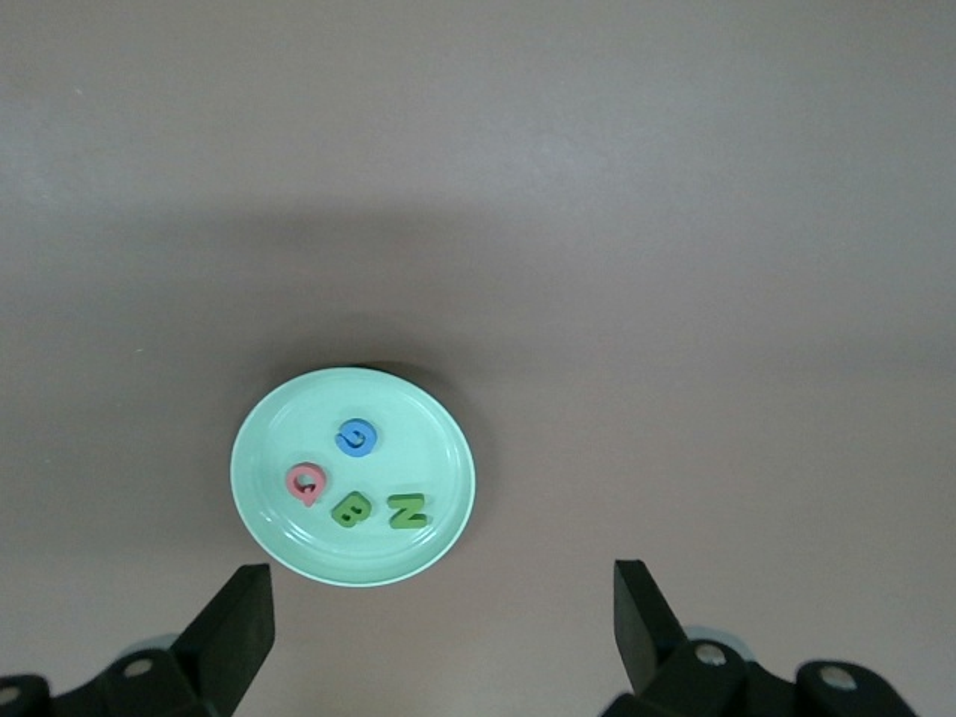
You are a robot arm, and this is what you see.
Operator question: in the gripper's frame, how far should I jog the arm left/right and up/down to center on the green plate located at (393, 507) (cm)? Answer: left: 6, down: 10
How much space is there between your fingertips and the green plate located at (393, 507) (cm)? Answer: 34
